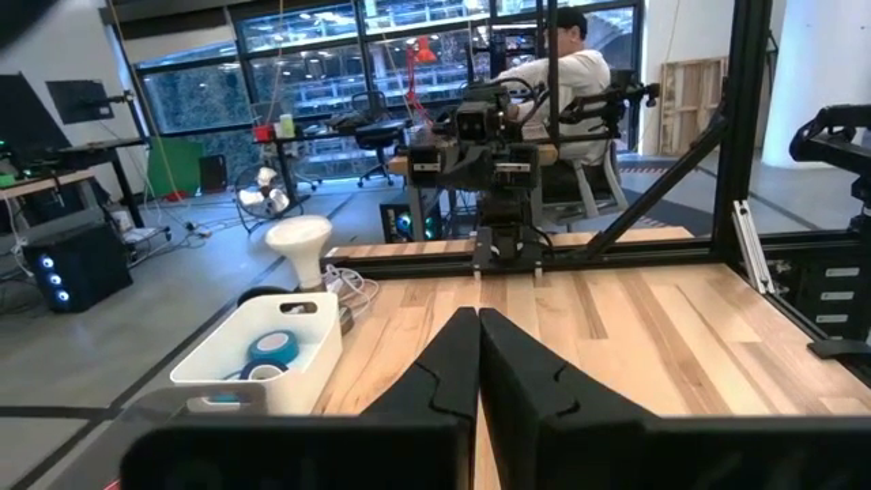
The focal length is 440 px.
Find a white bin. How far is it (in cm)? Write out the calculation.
Location: (215, 360)
Edges: (189, 353), (340, 353)
Size in the image = 340 - 189 = 151 px
True size ~ 17.7 cm
Distance = focal length * true size / size in the image = 440 * 17.7 / 151 = 51.6 cm
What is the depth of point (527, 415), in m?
0.07
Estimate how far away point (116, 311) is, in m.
2.88
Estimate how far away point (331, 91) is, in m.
4.50
